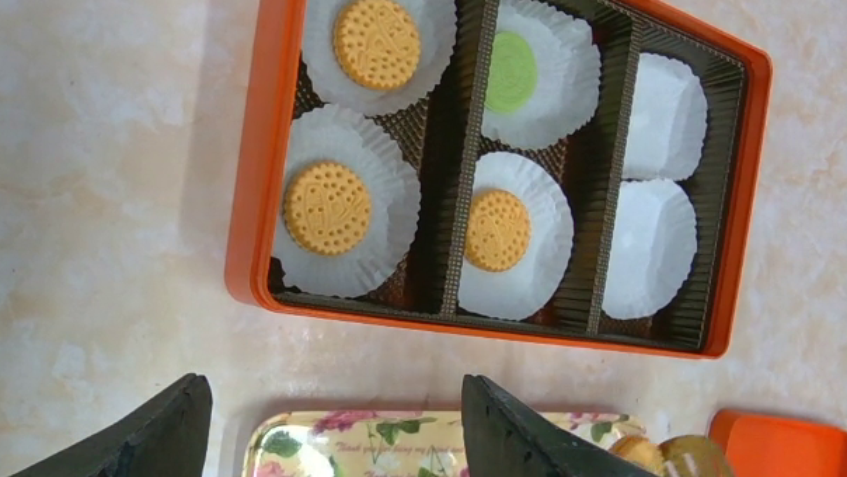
<question>If a tag for the gripper must sit beside it facing away from the green cookie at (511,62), should it go on the gripper's left or right side?</question>
<answer>left</answer>
<question>Turning the photo 90 degrees so its left edge becomes the bottom, would the green cookie be above or below the gripper?</question>
<answer>above</answer>
<question>Splitting the photo down the middle, which half would be safe to throw away if the part of the orange box at (640,24) is needed, left or right?</question>
<answer>left</answer>
